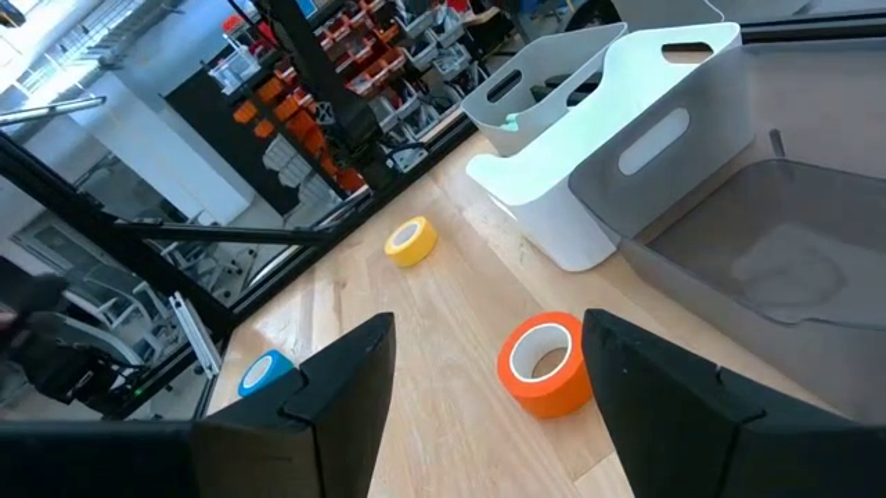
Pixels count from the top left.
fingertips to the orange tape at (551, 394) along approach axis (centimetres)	11.3
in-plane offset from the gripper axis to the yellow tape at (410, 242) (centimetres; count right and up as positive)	(-5.0, -11.3)
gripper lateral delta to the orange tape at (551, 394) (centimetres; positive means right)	5.0
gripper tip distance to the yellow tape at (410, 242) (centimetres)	40.4
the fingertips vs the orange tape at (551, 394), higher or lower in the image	higher
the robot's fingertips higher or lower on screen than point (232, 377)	higher
